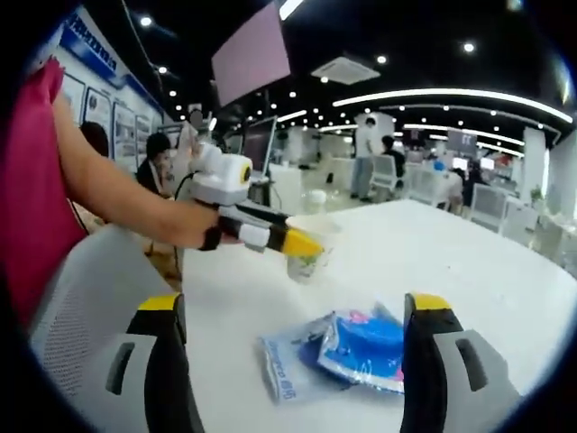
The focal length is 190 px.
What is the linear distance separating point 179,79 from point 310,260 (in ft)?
14.89

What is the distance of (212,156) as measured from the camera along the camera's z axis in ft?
0.69

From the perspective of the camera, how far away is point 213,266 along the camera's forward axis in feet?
1.36

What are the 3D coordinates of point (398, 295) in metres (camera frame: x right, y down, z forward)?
(0.212, 0.164, 0.313)

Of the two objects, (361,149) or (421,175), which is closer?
(421,175)

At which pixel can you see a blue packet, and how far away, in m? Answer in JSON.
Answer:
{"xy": [338, 352], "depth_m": 0.173}

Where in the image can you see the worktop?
(506,289)

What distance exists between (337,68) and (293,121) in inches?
99.97

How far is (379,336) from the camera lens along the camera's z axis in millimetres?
174

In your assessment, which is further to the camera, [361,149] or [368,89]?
[368,89]

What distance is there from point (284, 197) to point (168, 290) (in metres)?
1.90

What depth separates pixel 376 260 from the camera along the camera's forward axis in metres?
0.44

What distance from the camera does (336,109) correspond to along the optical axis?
4.86 meters

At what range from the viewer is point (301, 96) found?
473.9 cm

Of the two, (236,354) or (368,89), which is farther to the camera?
(368,89)

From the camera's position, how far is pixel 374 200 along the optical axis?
3.34 m

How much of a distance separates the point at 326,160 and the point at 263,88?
4685mm

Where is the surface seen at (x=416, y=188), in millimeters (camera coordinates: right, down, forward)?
(1661, -324, 2176)

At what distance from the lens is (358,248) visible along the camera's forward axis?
0.50 m
